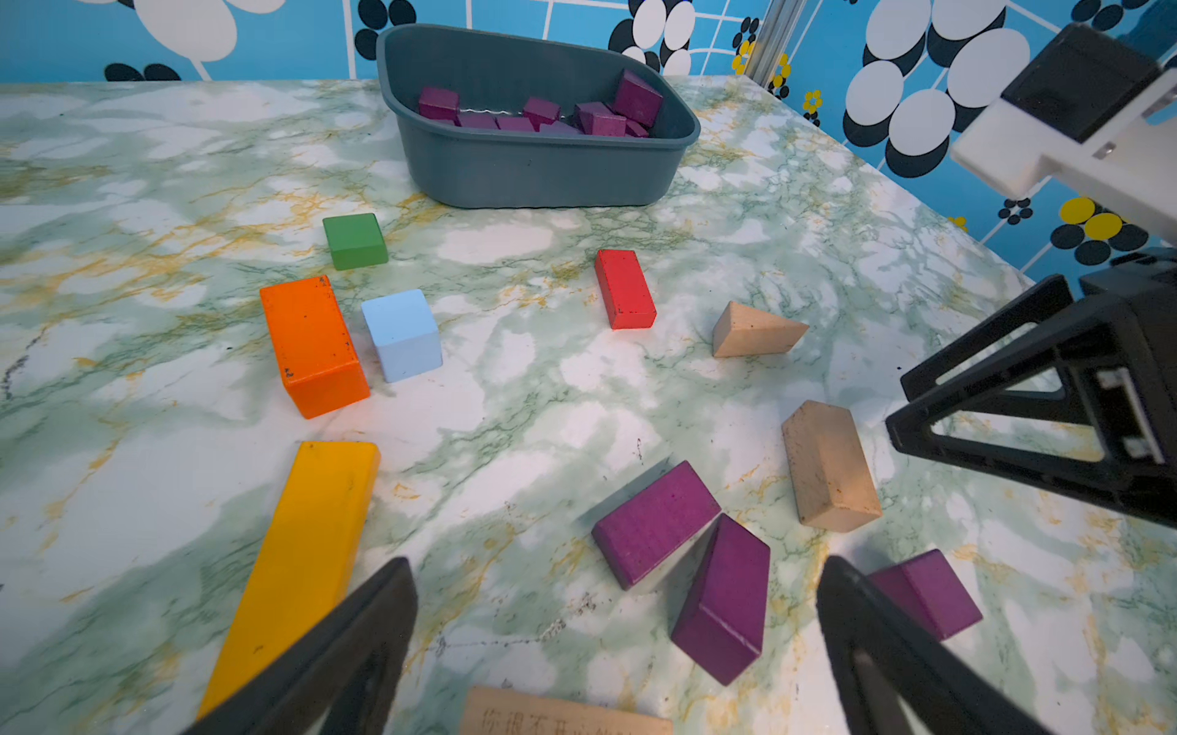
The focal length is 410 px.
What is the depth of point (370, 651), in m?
0.080
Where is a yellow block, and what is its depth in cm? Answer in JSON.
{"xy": [296, 588], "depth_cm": 14.9}
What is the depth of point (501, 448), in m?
0.214
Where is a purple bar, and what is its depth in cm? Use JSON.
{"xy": [717, 634], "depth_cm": 16.9}
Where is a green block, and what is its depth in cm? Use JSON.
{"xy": [357, 246], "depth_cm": 25.2}
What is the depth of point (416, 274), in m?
0.269
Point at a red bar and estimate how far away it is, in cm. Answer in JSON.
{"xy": [631, 310], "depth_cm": 27.6}
